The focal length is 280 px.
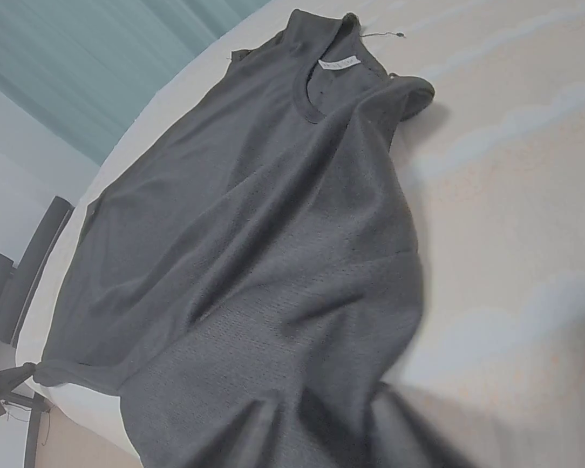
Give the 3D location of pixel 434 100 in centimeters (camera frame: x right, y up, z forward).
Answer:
(7.7, 7.4, 13.4)

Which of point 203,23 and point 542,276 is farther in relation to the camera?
point 203,23

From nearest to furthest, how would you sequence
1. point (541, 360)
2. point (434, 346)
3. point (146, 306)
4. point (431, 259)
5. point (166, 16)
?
point (541, 360) → point (434, 346) → point (431, 259) → point (146, 306) → point (166, 16)

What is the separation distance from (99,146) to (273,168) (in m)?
2.632

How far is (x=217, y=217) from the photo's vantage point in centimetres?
21.3

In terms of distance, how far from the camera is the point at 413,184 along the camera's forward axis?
117mm

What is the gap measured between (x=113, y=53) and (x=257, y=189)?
6.645ft

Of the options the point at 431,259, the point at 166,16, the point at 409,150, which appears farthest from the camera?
the point at 166,16

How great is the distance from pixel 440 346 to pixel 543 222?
56mm

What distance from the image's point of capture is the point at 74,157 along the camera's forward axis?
209.9cm

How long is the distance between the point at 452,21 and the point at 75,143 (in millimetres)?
2863

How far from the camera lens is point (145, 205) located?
0.317 metres

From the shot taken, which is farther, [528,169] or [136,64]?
[136,64]

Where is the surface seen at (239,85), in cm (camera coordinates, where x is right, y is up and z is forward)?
(-6.9, 19.0, 33.5)

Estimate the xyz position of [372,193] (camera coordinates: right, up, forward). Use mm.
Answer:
(39, 20, 132)

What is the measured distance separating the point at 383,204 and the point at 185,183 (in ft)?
0.722

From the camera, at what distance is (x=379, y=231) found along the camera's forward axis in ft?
0.411

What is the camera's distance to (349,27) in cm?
24.0

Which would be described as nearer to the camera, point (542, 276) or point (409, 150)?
point (542, 276)

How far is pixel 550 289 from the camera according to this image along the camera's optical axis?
0.063 metres

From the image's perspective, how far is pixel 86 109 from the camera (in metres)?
1.779

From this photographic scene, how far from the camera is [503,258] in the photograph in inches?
3.05

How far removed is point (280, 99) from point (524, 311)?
0.222m
